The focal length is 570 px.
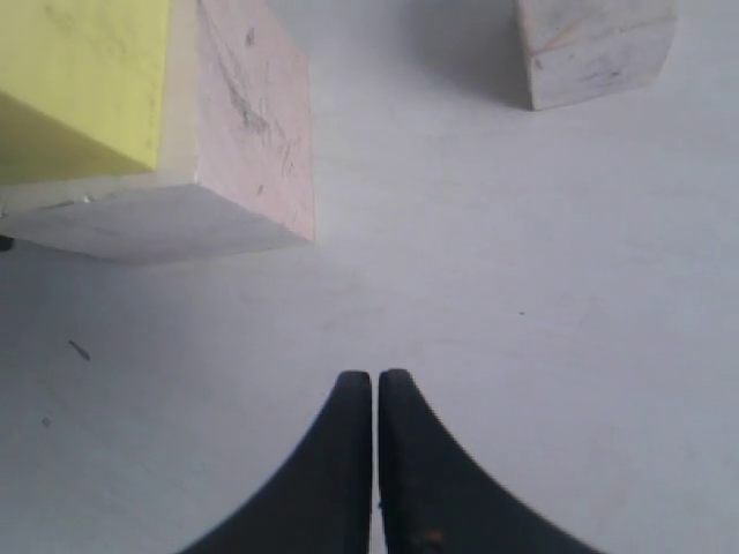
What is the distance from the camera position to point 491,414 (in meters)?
0.186

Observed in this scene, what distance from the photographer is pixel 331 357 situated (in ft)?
0.677

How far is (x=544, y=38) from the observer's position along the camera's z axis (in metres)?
0.164

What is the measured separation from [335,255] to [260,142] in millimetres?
54

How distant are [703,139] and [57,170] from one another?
189 millimetres

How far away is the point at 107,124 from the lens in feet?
0.420

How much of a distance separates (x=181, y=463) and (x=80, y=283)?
0.296 feet

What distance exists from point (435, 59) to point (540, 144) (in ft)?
0.172

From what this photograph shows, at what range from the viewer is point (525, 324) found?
0.617 ft

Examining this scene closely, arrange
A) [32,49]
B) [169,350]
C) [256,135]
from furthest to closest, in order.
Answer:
[169,350]
[256,135]
[32,49]

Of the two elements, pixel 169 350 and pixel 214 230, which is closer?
pixel 214 230

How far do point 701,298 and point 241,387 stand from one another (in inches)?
6.24

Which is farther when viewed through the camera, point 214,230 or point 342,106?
point 342,106

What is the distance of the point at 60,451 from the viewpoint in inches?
9.24

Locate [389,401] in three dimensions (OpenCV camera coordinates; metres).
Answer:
(0.004, 0.026, 0.100)

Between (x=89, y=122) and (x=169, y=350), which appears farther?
(x=169, y=350)

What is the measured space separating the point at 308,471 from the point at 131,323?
7.07 inches

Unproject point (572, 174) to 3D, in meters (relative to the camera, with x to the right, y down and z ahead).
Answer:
(0.069, -0.027, 0.192)

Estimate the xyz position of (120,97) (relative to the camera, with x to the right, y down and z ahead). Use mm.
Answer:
(-57, -36, 132)

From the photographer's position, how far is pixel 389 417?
0.095 m

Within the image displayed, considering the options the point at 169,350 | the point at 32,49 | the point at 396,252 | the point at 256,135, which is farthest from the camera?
the point at 169,350

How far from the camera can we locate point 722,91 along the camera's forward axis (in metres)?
0.184

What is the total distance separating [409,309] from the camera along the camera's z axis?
201mm
